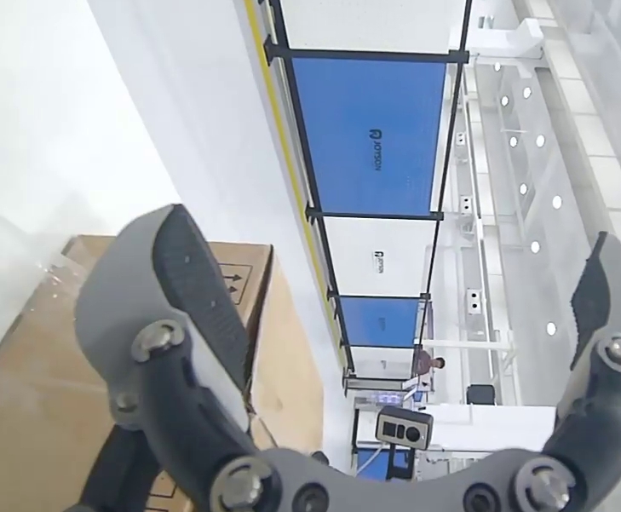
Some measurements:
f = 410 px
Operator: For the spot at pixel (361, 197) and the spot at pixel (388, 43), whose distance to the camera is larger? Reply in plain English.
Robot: Probably the spot at pixel (361, 197).
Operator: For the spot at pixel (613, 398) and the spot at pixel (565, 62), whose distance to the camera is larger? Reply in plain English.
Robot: Probably the spot at pixel (565, 62).
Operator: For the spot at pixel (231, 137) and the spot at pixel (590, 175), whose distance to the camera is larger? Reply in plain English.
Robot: Probably the spot at pixel (590, 175).
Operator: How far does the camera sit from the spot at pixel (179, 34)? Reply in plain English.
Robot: It's about 1.52 meters away.
